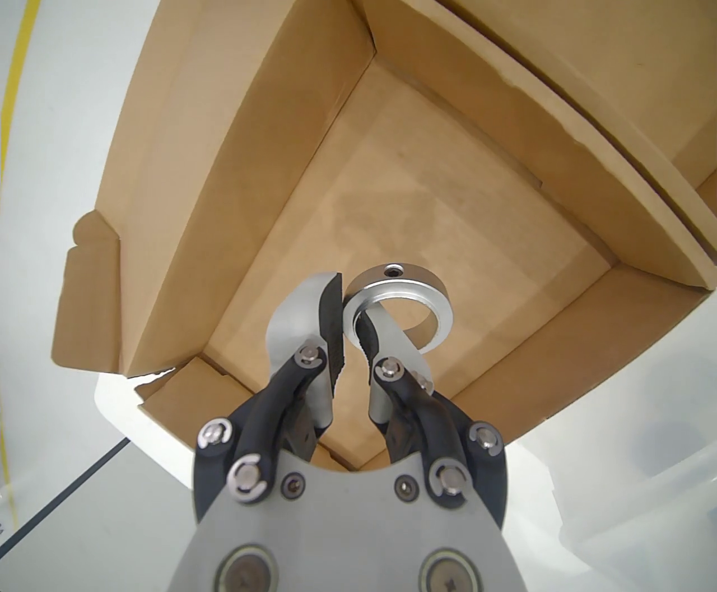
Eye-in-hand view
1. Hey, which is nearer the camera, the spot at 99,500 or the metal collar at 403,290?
the metal collar at 403,290
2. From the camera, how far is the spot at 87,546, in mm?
about 401 millimeters
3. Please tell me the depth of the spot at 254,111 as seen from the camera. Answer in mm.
about 133 millimeters
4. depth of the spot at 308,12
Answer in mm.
about 113 millimeters
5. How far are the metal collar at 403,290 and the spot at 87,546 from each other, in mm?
about 710 millimeters
